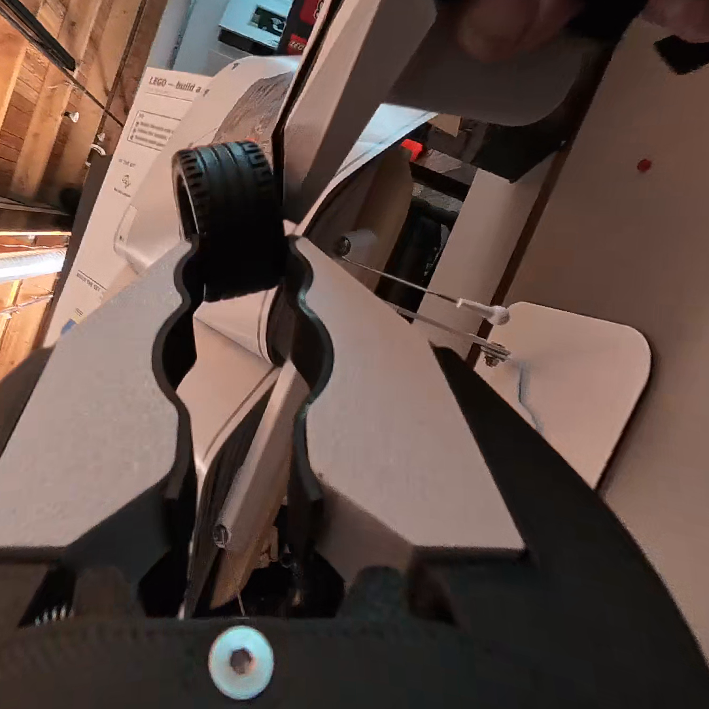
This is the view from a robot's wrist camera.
Between the spot at pixel (685, 218) and the spot at pixel (126, 316), the one closer to the camera is the spot at pixel (126, 316).
Going straight from the spot at pixel (685, 218) to the spot at pixel (334, 345) covers 317 mm.
The z-distance from the camera to the spot at pixel (334, 345) is 96 mm.
Seen from the camera, the spot at pixel (137, 353) lies at a depth of 87 mm.
Measured from the camera, the spot at pixel (608, 34) is 122 mm away.
